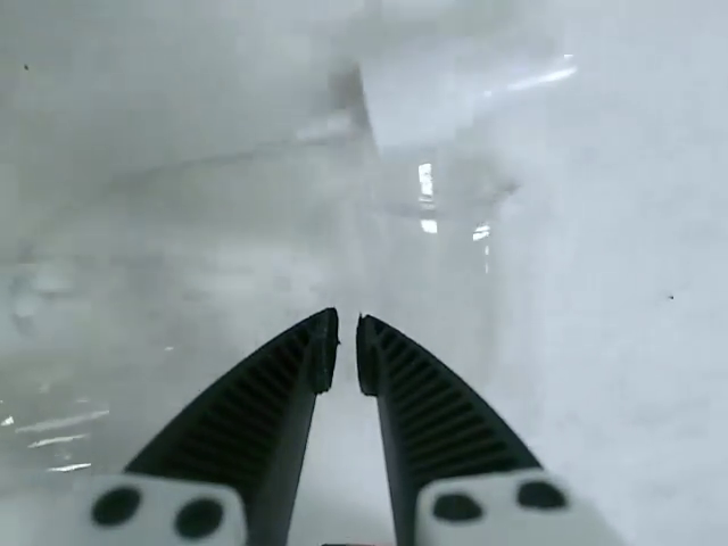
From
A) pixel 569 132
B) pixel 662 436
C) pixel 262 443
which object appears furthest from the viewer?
pixel 662 436

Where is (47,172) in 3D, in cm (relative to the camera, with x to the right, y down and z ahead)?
(-8.9, -2.7, 13.9)

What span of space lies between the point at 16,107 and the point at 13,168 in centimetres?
1.7

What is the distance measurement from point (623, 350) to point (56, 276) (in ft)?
0.577

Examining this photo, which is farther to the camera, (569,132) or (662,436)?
(662,436)

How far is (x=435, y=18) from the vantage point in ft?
0.384

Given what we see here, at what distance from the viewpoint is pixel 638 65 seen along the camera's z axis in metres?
0.120

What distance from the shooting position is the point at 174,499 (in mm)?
74

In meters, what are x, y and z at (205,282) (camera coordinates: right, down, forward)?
(-0.052, 0.003, 0.156)

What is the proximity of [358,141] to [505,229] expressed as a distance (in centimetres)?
4.7

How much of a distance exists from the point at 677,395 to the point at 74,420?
209mm

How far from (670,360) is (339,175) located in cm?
11.7

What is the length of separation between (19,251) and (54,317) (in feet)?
0.081

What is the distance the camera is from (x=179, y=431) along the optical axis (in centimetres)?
9.1

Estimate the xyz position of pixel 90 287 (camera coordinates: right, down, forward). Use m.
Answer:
(-0.088, 0.004, 0.159)

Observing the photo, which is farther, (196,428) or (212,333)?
(212,333)

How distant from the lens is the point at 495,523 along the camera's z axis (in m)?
0.074

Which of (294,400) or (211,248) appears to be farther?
(211,248)

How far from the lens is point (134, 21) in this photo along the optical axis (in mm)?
120

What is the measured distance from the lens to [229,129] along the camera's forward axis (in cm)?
13.1

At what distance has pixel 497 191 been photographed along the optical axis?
0.447 ft

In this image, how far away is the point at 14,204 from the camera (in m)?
0.143

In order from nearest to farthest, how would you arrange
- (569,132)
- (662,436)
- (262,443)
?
(262,443)
(569,132)
(662,436)
